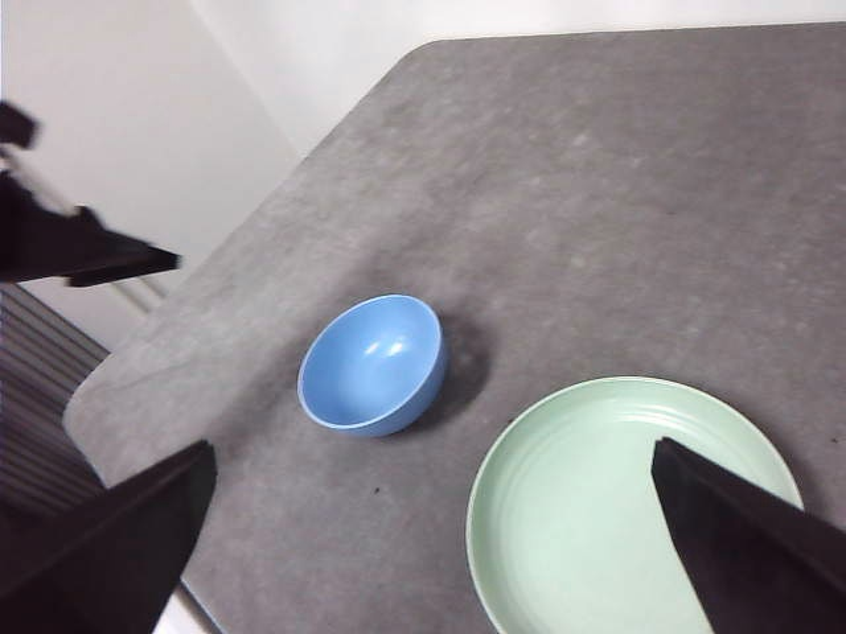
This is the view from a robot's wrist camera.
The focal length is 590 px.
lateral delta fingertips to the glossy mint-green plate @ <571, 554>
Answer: Right: 3.5 in.
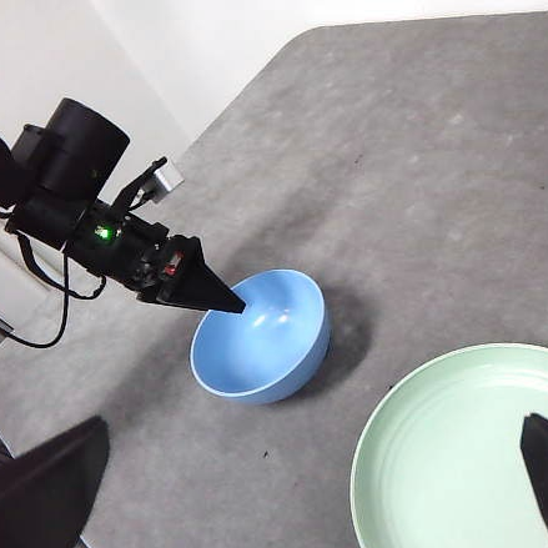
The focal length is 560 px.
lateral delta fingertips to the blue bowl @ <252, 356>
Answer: Left: 2.3 in.
